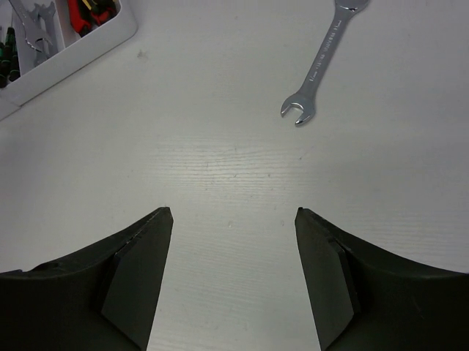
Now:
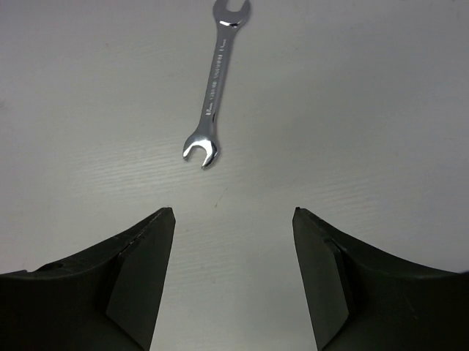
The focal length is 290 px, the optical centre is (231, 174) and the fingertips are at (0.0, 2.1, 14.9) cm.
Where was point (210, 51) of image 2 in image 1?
[325, 28]
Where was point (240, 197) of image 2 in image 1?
[325, 155]
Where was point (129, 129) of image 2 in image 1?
[238, 85]
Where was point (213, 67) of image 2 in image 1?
[324, 42]
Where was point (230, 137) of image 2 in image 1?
[327, 103]
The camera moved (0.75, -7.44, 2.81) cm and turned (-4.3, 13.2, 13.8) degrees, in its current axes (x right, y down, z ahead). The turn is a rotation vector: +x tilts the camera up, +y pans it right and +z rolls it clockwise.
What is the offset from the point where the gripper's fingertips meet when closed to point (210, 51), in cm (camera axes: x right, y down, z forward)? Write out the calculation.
Match in image 1: (325, 28)
Lens distortion: small
Corrected for the turn = (325, 28) rotated by (4.3, -13.2, -13.8) degrees = (218, -6)
Parallax in y = -6 - 51 = -57 px
Pixels from centre = -6 - 174 = -180 px
Depth = (focal length · move down - pixels from centre · move ahead) / parallax = (290 · (-7.44) - (-180) · 2.81) / (-57) = (-2157.6 - (-505.8)) / (-57) = -1651.8 / (-57) = 29.0 cm
Right of the camera = (x - centre x) · depth / focal length = (210 - 231) · 29.0 / 290 = -2.1 cm
Down from the camera = (y - centre y) · depth / focal length = (51 - 174) · 29.0 / 290 = -12.3 cm
From the fingertips = (right, down, depth) - fingertips = (-2.1, -12.3, 29.0) - (0.0, 2.1, 14.9) = (-2.1, -14.4, 14.1) cm
Is that point where the fingertips would close? no
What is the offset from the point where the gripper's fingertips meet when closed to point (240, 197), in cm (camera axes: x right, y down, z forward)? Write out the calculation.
Match in image 1: (325, 155)
Lens distortion: small
Corrected for the turn = (325, 155) rotated by (4.3, -13.2, -13.8) degrees = (247, 121)
Parallax in y = 121 - 197 = -76 px
Pixels from centre = 121 - 174 = -53 px
Depth = (focal length · move down - pixels from centre · move ahead) / parallax = (290 · (-7.44) - (-53) · 2.81) / (-76) = (-2157.6 - (-148.93)) / (-76) = -2008.67 / (-76) = 26.4 cm
Right of the camera = (x - centre x) · depth / focal length = (240 - 231) · 26.4 / 290 = 0.8 cm
Down from the camera = (y - centre y) · depth / focal length = (197 - 174) · 26.4 / 290 = 2.1 cm
From the fingertips = (right, down, depth) - fingertips = (0.8, 2.1, 26.4) - (0.0, 2.1, 14.9) = (0.8, 0.0, 11.5) cm
Is that point where the fingertips would close? no
